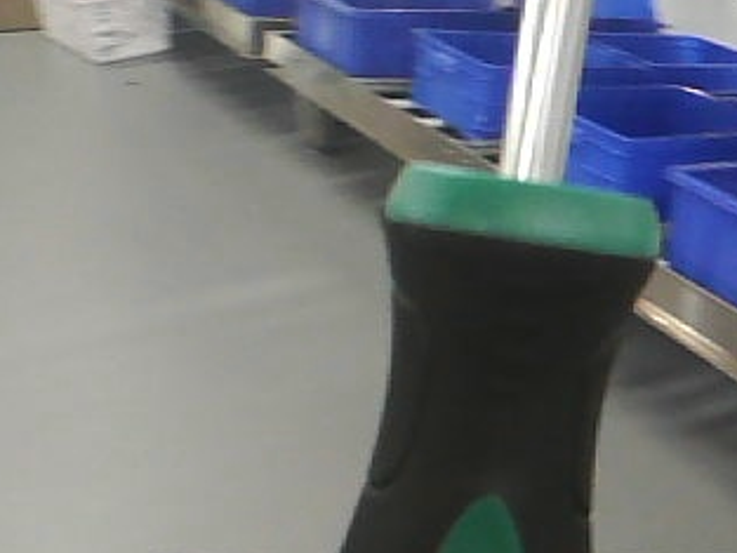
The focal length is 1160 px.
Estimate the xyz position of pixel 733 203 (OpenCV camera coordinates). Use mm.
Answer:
(518, -104, 1633)

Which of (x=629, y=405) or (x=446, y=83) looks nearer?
(x=629, y=405)

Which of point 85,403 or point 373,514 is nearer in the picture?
point 373,514

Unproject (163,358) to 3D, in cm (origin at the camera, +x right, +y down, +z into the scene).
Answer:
(-39.4, 16.0, 227.5)

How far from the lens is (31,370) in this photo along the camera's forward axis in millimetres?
2240

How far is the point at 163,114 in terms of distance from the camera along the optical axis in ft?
11.606

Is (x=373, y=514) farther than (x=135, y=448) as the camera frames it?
No

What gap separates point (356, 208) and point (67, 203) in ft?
2.342

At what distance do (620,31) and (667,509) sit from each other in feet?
4.835

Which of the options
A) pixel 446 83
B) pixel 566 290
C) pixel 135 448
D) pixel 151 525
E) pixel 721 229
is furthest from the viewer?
pixel 446 83

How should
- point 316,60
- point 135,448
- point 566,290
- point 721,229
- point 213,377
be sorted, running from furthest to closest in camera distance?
point 316,60 → point 213,377 → point 135,448 → point 721,229 → point 566,290

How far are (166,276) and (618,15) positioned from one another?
1301 mm

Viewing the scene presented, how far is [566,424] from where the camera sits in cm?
10.3

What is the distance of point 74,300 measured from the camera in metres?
2.497

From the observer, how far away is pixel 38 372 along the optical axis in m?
2.231

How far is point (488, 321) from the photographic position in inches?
3.97

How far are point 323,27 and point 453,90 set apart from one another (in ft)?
1.588

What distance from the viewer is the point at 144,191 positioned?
3010 mm

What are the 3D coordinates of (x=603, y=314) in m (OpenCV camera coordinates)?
(0.021, 0.003, 0.102)

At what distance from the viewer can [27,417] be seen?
2.102 metres

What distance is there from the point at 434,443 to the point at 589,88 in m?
2.177

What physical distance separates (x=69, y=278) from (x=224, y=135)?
932mm

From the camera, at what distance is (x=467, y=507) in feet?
0.330
